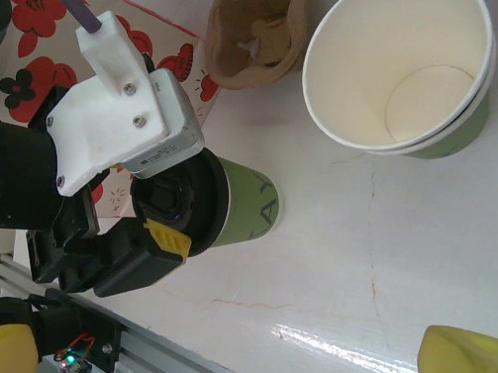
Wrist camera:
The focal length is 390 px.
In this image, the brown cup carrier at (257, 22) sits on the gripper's right.
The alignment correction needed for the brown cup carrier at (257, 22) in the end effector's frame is 3.1 centimetres to the right and 6.2 centimetres up.
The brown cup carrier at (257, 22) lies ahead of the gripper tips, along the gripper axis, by 35.7 centimetres.
